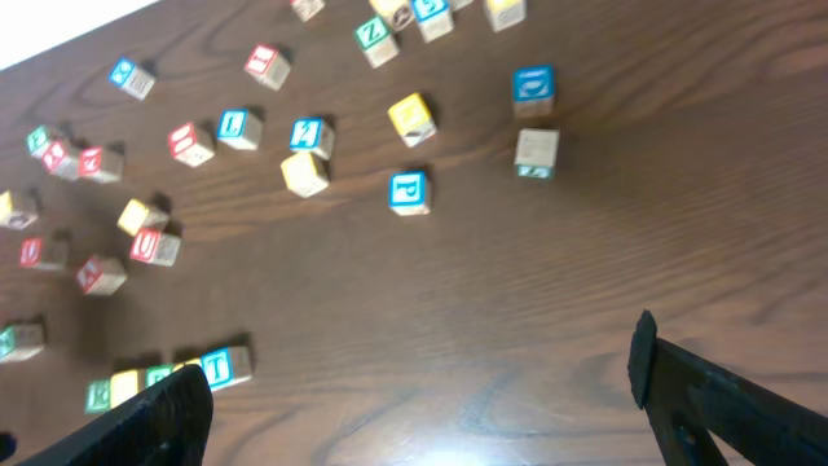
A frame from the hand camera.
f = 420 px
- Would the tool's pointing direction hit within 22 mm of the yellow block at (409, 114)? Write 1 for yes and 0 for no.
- 1
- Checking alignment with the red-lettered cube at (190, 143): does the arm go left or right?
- Left.
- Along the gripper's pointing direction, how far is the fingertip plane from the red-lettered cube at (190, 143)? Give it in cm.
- Approximately 36.2 cm.
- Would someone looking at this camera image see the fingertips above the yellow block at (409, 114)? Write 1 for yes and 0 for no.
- 0.
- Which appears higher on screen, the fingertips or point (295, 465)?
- The fingertips.
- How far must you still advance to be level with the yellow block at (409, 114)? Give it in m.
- Approximately 0.314 m.
